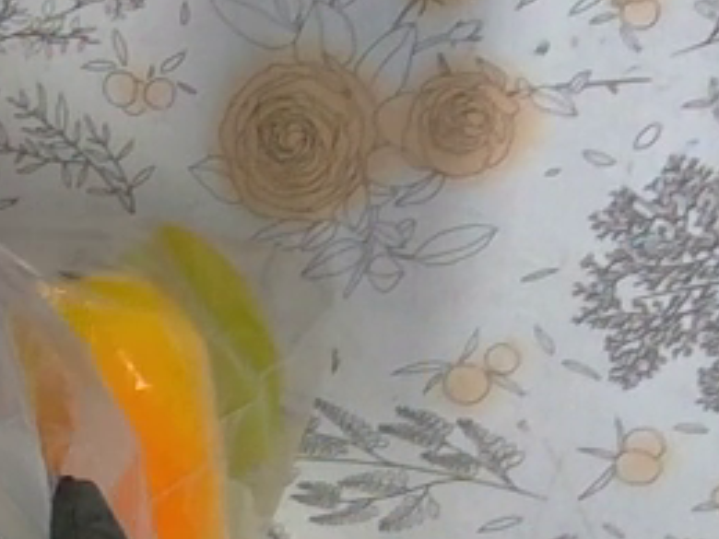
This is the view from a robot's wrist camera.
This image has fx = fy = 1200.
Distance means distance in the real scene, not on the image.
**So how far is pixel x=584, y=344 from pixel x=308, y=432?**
2.9 inches

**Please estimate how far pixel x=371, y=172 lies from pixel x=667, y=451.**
4.1 inches

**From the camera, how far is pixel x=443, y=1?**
12.6 inches

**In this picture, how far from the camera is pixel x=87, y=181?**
12.6 inches

